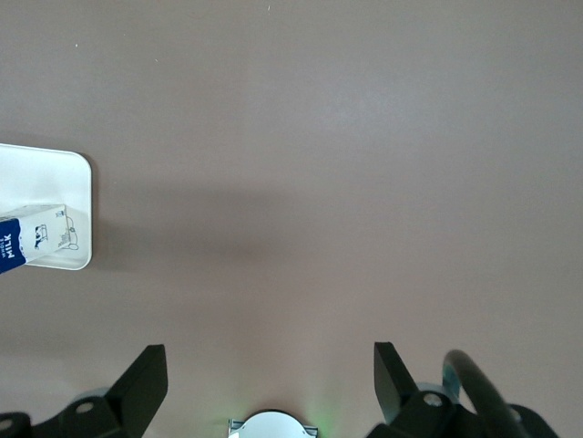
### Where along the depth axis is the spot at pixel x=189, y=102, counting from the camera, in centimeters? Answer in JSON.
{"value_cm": 59.6}

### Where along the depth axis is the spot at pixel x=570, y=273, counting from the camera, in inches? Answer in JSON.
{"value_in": 25.4}

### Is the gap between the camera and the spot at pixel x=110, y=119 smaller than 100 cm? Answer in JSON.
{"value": true}

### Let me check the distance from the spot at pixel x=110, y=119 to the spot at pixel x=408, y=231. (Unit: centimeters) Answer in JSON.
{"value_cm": 55.9}

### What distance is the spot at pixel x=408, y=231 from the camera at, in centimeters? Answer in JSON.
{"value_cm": 63.6}

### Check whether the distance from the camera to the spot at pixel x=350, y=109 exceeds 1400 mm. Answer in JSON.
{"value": false}

